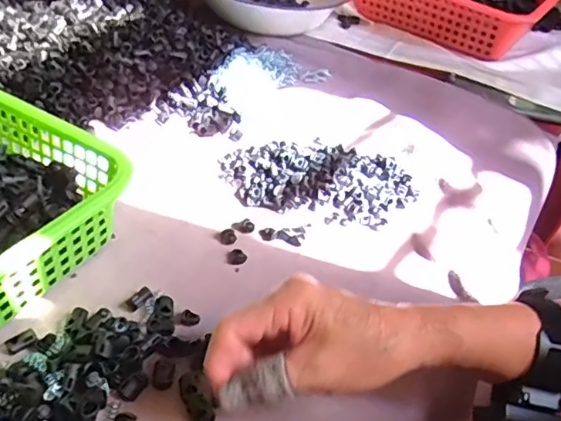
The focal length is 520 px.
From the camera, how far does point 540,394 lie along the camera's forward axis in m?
0.326

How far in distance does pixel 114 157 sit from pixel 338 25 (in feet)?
1.861

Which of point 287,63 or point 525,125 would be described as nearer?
point 525,125

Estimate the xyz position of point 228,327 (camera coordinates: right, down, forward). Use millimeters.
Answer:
(-29, 67, 297)

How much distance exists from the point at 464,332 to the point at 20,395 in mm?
274

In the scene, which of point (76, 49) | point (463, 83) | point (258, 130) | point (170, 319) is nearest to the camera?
point (170, 319)

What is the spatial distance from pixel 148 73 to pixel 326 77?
0.235 metres

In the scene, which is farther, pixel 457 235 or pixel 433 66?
pixel 433 66

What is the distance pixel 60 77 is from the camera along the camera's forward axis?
63.5 centimetres

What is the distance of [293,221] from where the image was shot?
0.494 meters

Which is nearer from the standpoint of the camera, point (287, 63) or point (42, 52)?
point (42, 52)

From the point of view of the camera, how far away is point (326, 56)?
30.06 inches

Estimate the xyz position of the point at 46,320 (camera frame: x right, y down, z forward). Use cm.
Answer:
(-17.6, 8.4, 40.3)

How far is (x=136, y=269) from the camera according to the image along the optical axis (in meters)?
0.445

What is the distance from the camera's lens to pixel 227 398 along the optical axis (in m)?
0.289

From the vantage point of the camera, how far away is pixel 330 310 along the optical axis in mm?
290

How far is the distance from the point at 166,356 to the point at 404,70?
1.756 feet

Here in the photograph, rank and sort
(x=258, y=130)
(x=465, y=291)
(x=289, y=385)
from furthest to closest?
(x=258, y=130) → (x=465, y=291) → (x=289, y=385)

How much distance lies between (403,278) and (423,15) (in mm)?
552

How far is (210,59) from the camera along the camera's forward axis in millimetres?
695

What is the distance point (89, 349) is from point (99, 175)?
0.494ft

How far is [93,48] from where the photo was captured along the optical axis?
65.3 centimetres

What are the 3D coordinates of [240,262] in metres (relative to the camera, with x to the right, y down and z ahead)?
(-0.034, 0.045, 0.453)
